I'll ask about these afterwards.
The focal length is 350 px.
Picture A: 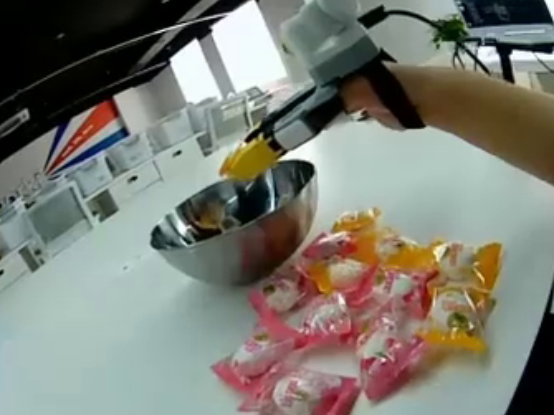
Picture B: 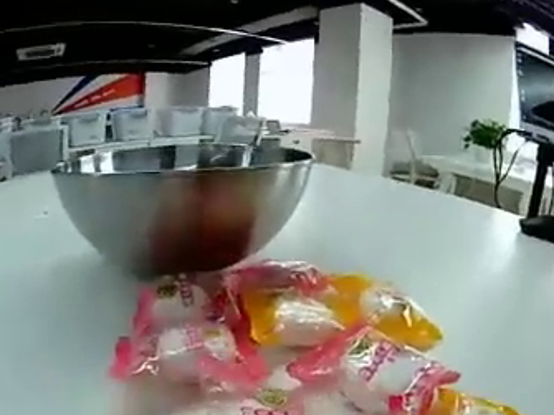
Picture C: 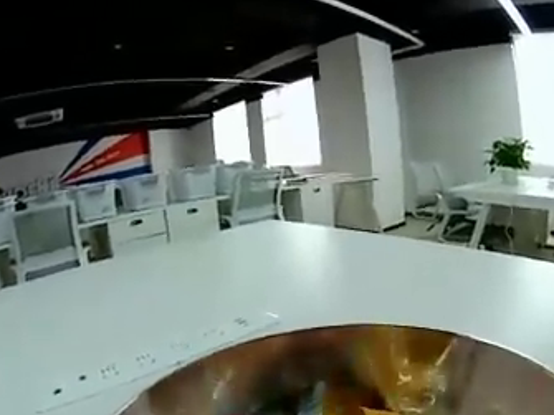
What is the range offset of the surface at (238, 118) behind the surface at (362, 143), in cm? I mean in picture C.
210.8
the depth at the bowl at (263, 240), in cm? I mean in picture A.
31.1
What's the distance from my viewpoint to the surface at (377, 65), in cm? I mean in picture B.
411.3
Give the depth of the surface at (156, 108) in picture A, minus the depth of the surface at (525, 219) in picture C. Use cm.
422.7
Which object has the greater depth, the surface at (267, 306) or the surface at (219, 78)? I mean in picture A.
surface at (219, 78)
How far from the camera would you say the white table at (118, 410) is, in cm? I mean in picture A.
25.9
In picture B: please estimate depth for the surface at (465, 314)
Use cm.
20.8
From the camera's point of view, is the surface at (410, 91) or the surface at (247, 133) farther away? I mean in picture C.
surface at (247, 133)
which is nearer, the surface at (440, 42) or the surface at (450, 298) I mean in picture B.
surface at (450, 298)
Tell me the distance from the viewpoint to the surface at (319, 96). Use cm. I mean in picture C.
453.6
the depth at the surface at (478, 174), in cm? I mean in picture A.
42.3
